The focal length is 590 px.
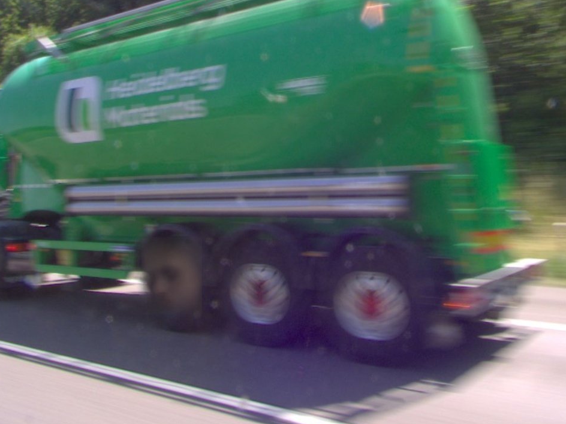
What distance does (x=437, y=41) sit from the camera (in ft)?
15.8

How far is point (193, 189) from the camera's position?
669 centimetres

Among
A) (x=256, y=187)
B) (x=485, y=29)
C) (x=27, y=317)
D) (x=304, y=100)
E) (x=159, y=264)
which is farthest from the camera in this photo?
(x=159, y=264)

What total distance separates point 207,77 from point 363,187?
2289 millimetres

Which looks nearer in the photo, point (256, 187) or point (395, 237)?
point (395, 237)

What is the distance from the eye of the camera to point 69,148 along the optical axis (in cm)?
827

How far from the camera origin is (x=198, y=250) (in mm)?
6711

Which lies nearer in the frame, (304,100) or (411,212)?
(411,212)

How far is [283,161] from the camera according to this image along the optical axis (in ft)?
20.1

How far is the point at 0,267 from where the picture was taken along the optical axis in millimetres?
9242

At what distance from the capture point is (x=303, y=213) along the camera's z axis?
19.0 feet

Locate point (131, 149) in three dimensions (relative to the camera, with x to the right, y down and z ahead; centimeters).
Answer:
(-187, -75, 744)

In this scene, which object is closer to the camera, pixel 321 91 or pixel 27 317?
pixel 321 91

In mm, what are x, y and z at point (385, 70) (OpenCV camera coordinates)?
(907, -1201, 5114)

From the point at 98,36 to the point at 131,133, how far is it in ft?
6.29

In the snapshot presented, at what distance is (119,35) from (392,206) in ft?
14.9

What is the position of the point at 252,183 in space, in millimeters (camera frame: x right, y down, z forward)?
(-313, -290, 6195)

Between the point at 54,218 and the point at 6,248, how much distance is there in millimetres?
811

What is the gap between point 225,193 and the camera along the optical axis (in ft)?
21.1

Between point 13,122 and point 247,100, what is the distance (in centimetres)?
747

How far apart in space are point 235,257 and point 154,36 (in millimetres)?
2915

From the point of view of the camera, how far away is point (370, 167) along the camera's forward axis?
18.4 feet

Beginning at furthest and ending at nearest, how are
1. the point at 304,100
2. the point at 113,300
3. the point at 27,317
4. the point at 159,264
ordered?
1. the point at 113,300
2. the point at 159,264
3. the point at 27,317
4. the point at 304,100
